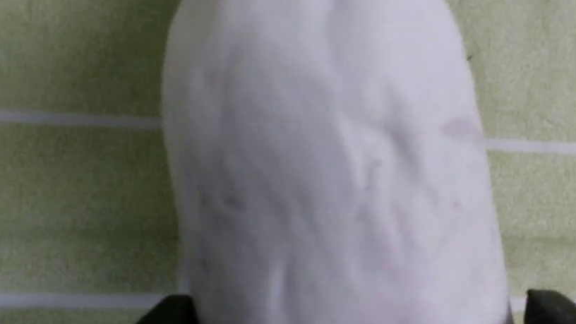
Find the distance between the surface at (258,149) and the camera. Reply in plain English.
Maybe 90mm.

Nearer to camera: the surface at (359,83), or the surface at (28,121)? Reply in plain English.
Pretty sure it's the surface at (359,83).

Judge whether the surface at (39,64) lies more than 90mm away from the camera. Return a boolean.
true

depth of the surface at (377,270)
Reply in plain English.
Roughly 90mm.

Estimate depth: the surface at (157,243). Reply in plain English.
It's 141mm away.

